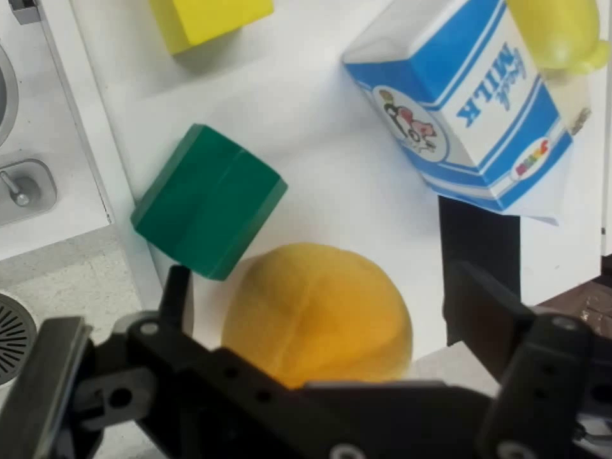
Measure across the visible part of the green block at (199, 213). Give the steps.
Actual size ~ 4.2 cm
Edge pixels: (169, 257), (245, 149)
Size in the image = sqrt((245 - 169)**2 + (257 - 149)**2) = 132 px
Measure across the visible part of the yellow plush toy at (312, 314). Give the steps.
Actual size ~ 6.5 cm
Edge pixels: (223, 321), (406, 307)
Size in the image = sqrt((406 - 223)**2 + (321 - 307)**2) = 184 px
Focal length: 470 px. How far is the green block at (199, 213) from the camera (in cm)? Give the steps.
Depth = focal length * actual size / size in the image = 470 * 4.2 / 132 = 15.0 cm
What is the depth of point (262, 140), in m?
0.181
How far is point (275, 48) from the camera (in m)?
0.173
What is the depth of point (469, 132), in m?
0.161
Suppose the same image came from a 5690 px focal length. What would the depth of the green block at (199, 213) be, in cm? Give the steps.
Depth = focal length * actual size / size in the image = 5690 * 4.2 / 132 = 181.0 cm
